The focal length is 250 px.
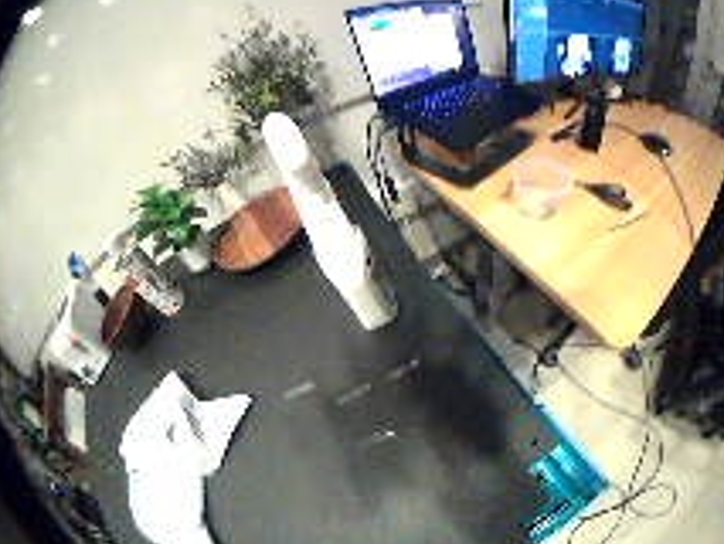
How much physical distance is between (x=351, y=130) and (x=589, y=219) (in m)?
0.680

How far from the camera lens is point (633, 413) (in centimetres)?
57.0

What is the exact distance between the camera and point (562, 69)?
524 millimetres

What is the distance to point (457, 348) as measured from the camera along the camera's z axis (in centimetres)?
31.3

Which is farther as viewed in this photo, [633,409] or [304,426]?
[633,409]

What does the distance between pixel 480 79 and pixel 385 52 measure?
297 mm

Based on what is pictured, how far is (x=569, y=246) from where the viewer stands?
0.335 metres

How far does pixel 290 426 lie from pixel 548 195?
0.527 m

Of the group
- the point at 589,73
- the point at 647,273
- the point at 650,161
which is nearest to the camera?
the point at 647,273

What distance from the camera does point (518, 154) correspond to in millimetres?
522

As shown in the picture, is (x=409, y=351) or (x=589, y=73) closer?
(x=409, y=351)

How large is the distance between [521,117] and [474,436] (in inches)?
23.51

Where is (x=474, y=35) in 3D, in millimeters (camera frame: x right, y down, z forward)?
(311, -763, 553)

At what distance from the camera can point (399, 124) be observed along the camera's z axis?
47.2 cm

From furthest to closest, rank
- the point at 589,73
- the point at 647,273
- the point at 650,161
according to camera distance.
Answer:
the point at 589,73 → the point at 650,161 → the point at 647,273

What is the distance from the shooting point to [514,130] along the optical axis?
0.590 m

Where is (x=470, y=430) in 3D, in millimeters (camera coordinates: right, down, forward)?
(113, 187, 252)

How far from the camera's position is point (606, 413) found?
25.34 inches

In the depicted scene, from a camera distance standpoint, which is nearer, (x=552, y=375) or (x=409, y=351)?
(x=409, y=351)

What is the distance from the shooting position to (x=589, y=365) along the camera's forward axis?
774mm

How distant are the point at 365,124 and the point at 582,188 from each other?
2.068 feet

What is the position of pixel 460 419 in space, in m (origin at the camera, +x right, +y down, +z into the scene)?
(0.105, 0.177, 0.263)

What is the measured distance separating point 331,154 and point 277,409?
678 mm
